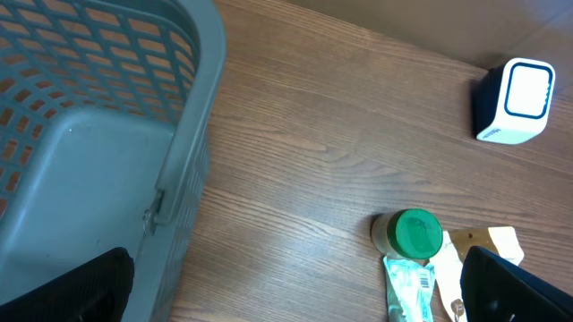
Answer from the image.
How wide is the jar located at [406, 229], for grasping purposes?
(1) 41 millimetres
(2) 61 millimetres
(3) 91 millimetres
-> 2
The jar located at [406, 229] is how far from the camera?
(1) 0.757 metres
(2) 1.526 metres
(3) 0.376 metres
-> 3
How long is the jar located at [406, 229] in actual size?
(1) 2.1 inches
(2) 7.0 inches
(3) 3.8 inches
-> 3
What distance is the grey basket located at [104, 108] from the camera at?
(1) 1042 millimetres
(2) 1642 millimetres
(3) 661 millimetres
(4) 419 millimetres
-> 4
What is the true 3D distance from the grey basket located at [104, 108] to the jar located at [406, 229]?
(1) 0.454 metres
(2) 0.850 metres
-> 1
